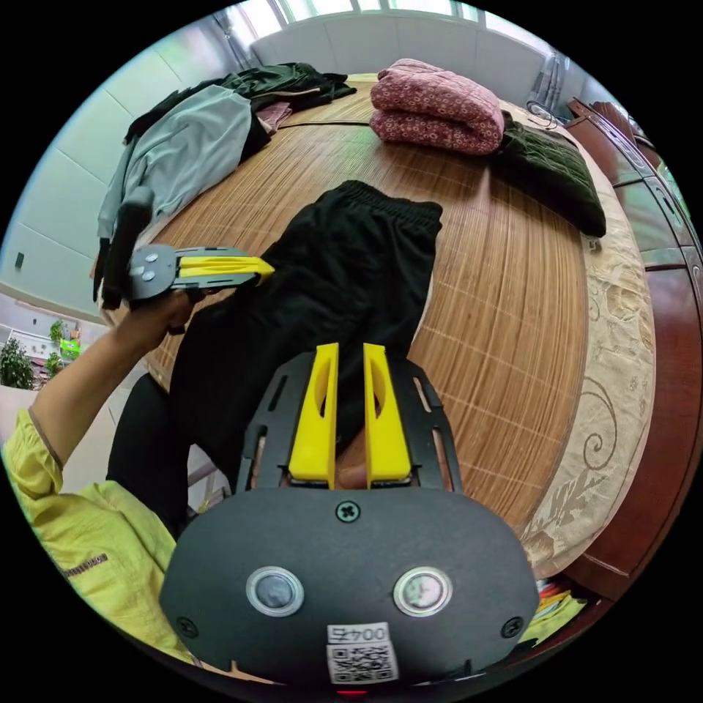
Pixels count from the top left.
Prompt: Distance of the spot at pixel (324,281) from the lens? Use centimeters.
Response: Seen from the camera, the spot at pixel (324,281) lies at a depth of 34 cm.

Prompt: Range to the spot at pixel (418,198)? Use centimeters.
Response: In this image, the depth of the spot at pixel (418,198) is roughly 38 cm.

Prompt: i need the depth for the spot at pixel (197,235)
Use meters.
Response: Measured from the camera, the spot at pixel (197,235) is 0.47 m away.

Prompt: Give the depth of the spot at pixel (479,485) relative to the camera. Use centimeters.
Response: The camera sees the spot at pixel (479,485) at a depth of 28 cm.

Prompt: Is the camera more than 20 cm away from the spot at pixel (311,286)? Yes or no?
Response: Yes.

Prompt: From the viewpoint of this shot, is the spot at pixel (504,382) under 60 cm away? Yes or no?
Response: Yes.

